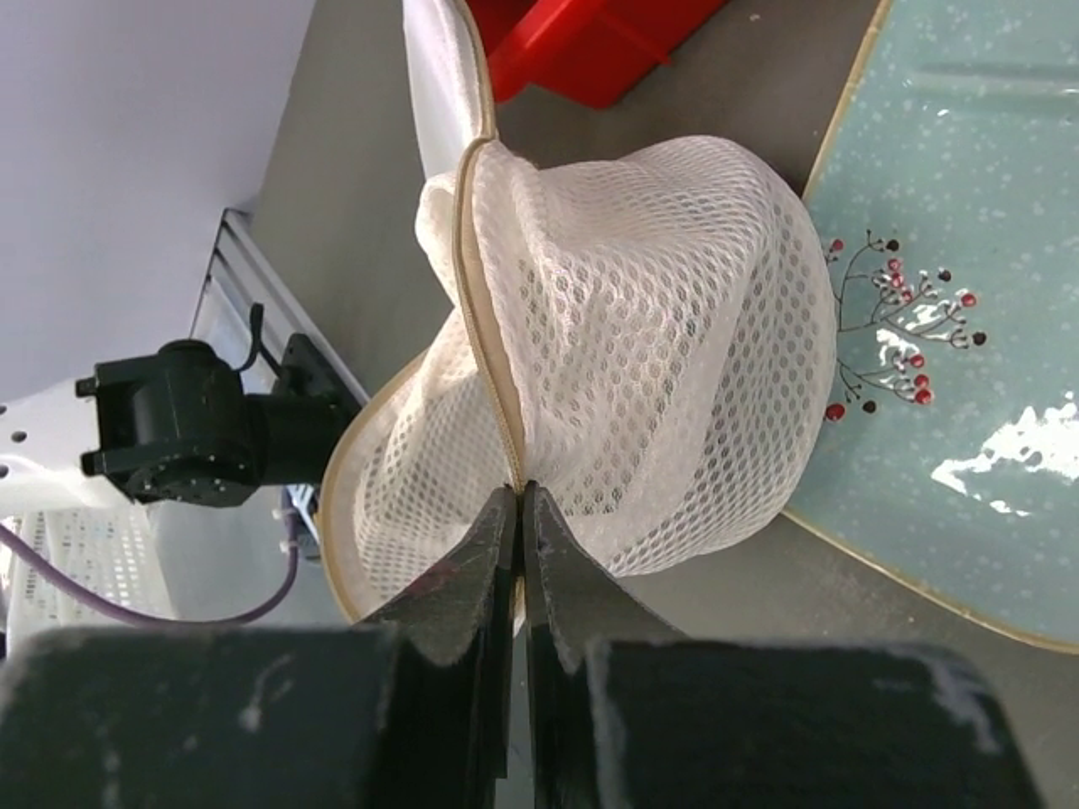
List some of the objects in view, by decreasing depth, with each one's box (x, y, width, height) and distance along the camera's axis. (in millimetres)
white plastic basket: [7, 506, 168, 146]; 707 mm
red plastic bin: [469, 0, 258, 108]; 266 mm
light green tray: [789, 0, 290, 652]; 209 mm

